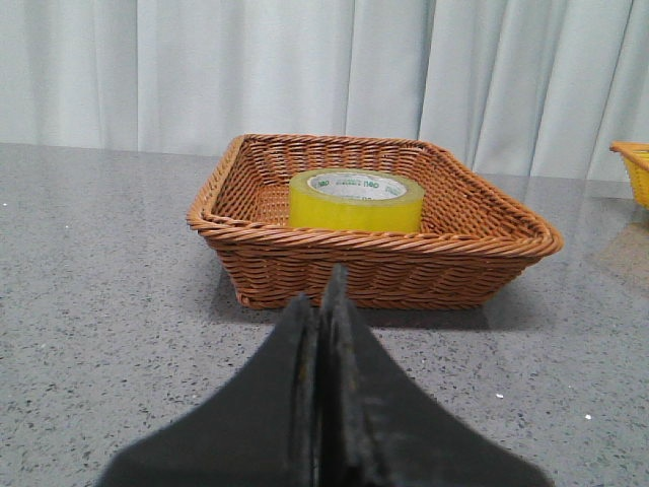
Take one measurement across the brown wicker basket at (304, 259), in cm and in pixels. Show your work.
Real size ~ 23.9 cm
Edge pixels: (188, 222), (547, 222)
Apparent size = 547 - 188 = 359 px
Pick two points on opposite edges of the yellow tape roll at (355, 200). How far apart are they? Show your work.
Real size ~ 10.4 cm
Edge pixels: (289, 196), (422, 204)
Apparent size = sqrt((422 - 289)**2 + (204 - 196)**2) = 133 px
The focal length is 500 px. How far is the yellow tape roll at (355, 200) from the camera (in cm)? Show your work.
Depth = focal length * real size / apparent size = 500 * 10.4 / 133 = 39.1 cm
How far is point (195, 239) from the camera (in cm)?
45.0
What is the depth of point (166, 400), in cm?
24.8
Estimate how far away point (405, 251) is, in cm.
29.5
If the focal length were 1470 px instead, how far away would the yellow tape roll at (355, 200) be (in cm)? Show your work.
Depth = focal length * real size / apparent size = 1470 * 10.4 / 133 = 114.9 cm
